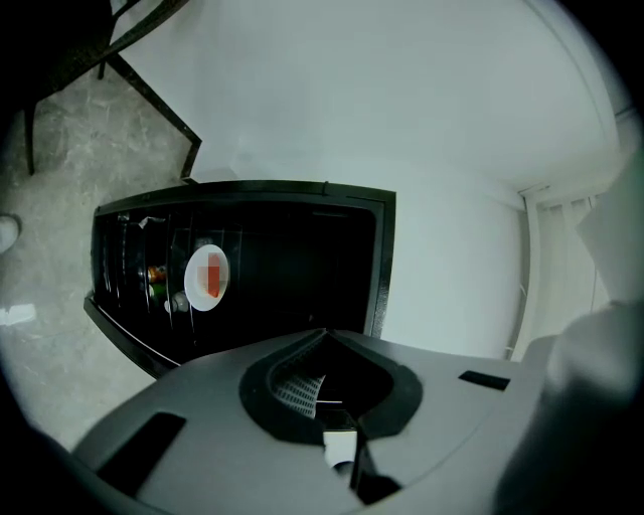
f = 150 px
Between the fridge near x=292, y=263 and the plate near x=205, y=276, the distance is 10 inches.
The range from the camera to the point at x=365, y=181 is 29 inches.
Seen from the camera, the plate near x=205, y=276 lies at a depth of 12 inches.
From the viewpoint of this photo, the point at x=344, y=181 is 29 inches away.
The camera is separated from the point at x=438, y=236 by 29 inches.
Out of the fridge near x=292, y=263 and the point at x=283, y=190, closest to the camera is the point at x=283, y=190.
